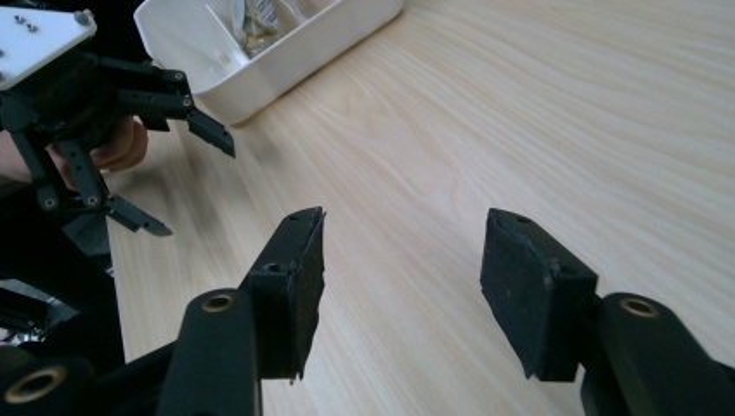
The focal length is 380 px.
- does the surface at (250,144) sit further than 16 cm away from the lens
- yes
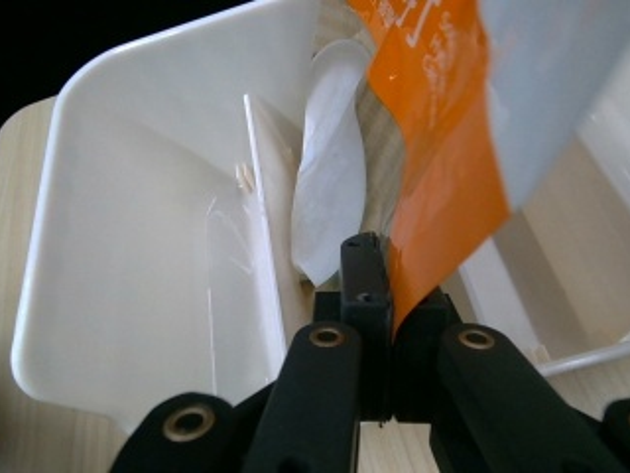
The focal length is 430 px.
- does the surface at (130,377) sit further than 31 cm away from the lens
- no
